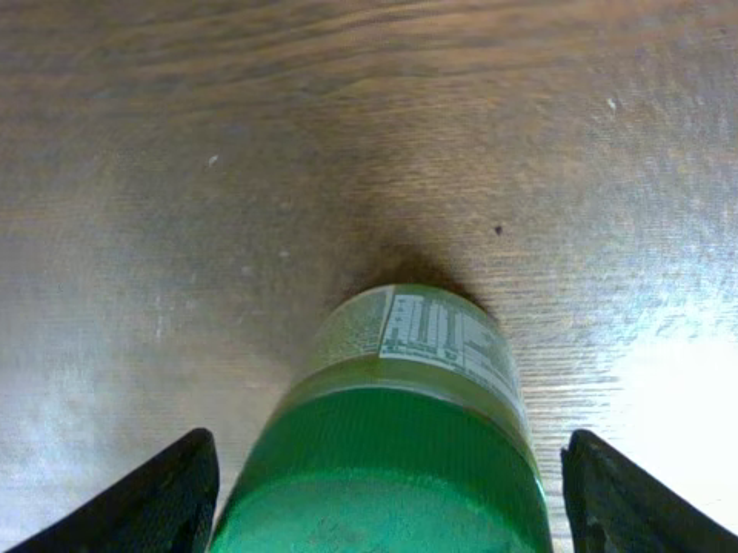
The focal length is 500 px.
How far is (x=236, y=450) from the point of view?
0.191 metres

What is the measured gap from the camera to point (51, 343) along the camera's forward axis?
0.613 feet

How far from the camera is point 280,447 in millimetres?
94

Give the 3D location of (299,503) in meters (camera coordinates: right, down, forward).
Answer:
(-0.012, 0.038, 0.085)

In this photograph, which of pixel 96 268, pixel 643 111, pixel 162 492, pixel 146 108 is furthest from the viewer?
pixel 96 268

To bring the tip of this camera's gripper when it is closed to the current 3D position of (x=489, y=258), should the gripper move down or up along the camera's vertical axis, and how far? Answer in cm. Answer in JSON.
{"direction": "up", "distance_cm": 4.0}

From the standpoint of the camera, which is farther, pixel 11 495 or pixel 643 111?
pixel 11 495

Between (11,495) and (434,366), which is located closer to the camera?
(434,366)

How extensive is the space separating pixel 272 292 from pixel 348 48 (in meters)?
0.078

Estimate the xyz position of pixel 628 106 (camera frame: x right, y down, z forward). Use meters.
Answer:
(0.069, -0.045, 0.129)

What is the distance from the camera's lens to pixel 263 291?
0.165 metres

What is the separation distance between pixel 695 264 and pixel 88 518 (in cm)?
15.5

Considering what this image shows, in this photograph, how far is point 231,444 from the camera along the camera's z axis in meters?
0.190

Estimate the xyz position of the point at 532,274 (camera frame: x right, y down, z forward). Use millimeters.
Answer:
(50, -1, 149)

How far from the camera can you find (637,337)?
15.1 centimetres

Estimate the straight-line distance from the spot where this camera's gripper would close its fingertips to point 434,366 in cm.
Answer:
2.3

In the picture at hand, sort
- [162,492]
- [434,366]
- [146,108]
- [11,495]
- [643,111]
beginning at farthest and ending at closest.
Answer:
1. [11,495]
2. [146,108]
3. [643,111]
4. [434,366]
5. [162,492]

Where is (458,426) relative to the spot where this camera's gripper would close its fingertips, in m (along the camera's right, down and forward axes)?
(0.014, -0.006, -0.002)

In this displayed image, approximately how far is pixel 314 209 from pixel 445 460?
0.295ft

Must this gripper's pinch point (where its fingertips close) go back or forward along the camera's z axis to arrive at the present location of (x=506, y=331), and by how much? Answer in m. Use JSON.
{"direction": "forward", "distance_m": 0.062}

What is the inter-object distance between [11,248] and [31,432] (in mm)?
79

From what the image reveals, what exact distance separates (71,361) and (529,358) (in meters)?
0.165

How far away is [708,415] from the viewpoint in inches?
6.13

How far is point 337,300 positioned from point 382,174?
0.142ft

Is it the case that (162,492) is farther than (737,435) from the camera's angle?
No

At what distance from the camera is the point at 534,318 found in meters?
0.154

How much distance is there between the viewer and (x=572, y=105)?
0.131 m
